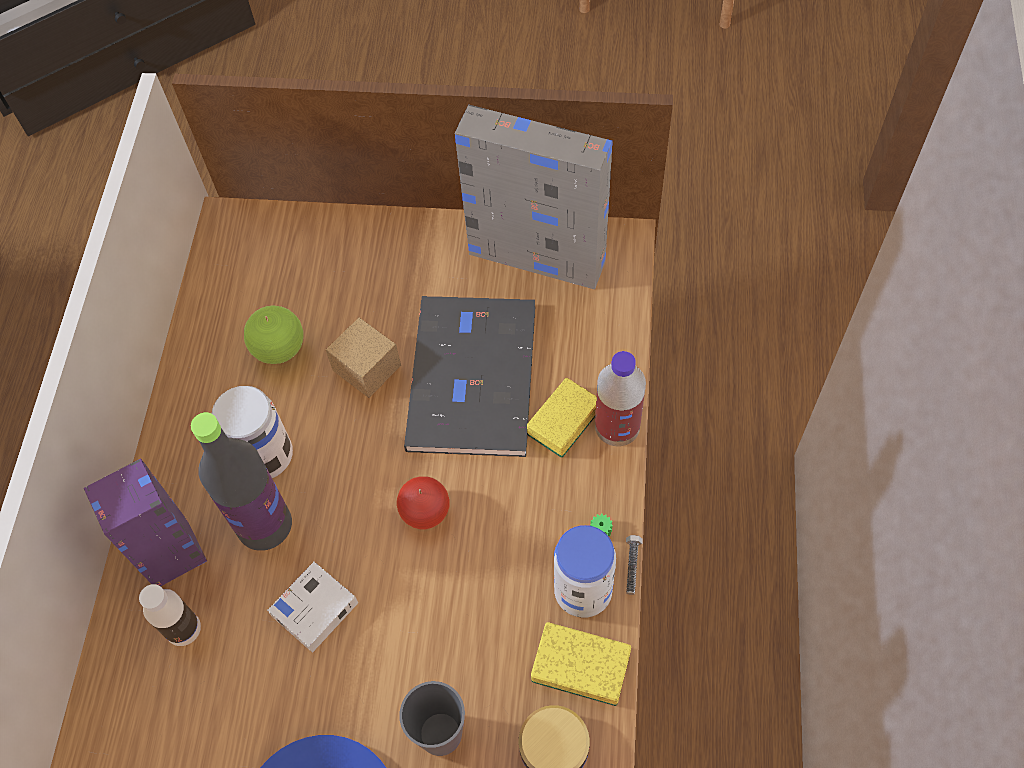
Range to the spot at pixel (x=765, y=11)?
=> 10.2 feet.
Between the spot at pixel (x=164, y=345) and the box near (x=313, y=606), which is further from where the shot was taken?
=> The spot at pixel (x=164, y=345).
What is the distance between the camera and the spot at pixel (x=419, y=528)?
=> 5.0 feet.
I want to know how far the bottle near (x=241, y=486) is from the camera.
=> 4.5 feet.
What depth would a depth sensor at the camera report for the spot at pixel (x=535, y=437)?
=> 5.3 feet.
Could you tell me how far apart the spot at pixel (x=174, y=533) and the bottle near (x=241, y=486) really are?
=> 0.4 feet.
